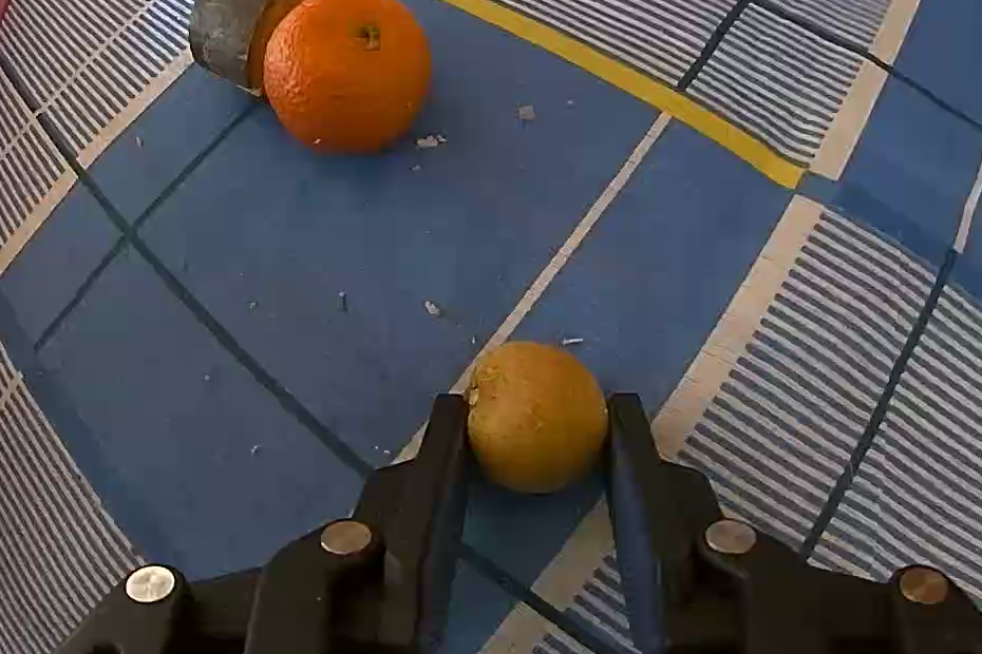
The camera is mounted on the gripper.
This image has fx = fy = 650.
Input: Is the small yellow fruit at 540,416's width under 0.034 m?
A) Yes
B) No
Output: A)
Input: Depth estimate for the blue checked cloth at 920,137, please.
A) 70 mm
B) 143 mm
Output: B)
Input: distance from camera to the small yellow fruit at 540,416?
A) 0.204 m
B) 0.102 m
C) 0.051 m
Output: B)
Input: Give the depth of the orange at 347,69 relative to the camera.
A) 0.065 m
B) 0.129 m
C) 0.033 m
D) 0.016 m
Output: B)
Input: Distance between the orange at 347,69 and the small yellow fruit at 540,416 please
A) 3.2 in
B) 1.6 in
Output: A)
